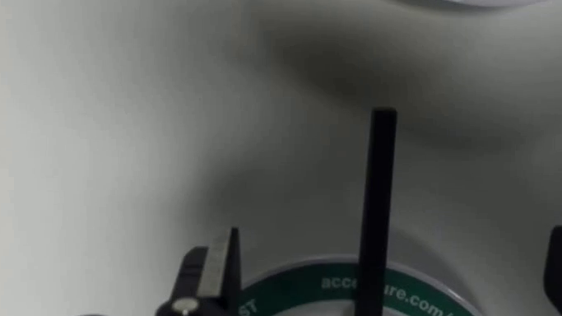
What distance separates the spot at <377, 62> from the camera (millimetres)? No need to be exact.
=> approximately 297 millimeters
How far is the spot at <527, 300> from where the picture was taken (millimetres)? No need to be exact.
=> approximately 282 millimeters
Compute the norm of the vector from the spot at <527, 300> to the spot at <554, 100>. In millimetres, please. No need to be exact.
=> approximately 105 millimeters
Does the gap between the lens and the spot at <147, 243> exceed 500 millimeters? Answer yes or no.
=> no
For the log: distance between the spot at <316, 229> and the spot at <147, 243> (millimetres)? No need to be exact.
=> approximately 85 millimeters
Check whether the distance from the camera to the spot at <23, 308> is below 500 millimeters. Answer yes or no.
=> yes
